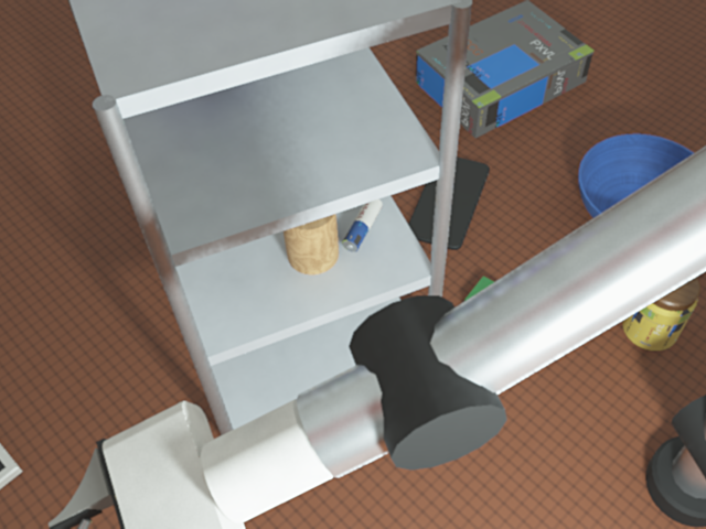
What's the camera's distance to the surface at (156, 116)? No need to be exact. Answer: 729 millimeters
quick q: the phone near (461, 205) under 1700 millimeters from the cam? Return a boolean. Answer: true
Please report the distance between the lens and the box near (507, 66). No need to be exact. Answer: 1173 millimeters
Find the distance between the battery near (362, 225) and the camera. No need to be exact. Answer: 831 millimeters
